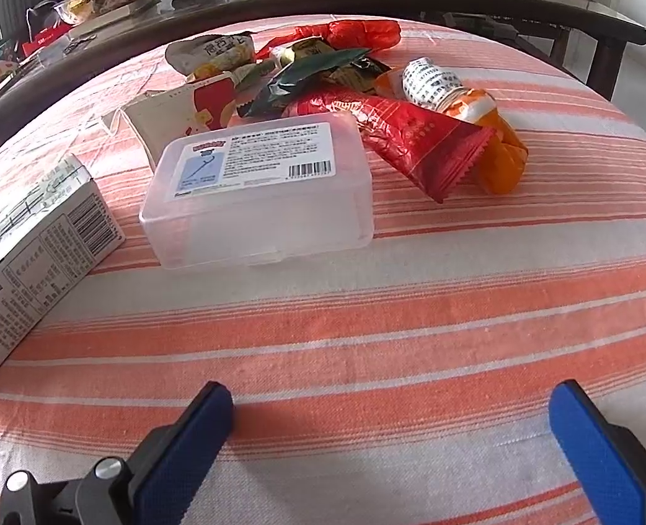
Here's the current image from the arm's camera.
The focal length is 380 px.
How far away does pixel (194, 123) sit from the point where this was shot?
20.4 centimetres

how far away is pixel (498, 207) from the camera in this shot
16.2 centimetres

Which has the larger distance to the camera, pixel (297, 320) or pixel (379, 143)?
pixel (379, 143)

Report the point-to-point distance between pixel (379, 143) and pixel (315, 452).
12.4 centimetres

please estimate depth for pixel (315, 452)
10.3 centimetres

Give me the range from the camera to pixel (592, 522).
7.3 centimetres

Compute the norm of the vector from pixel (592, 522) to pixel (297, 320).
12.2 centimetres

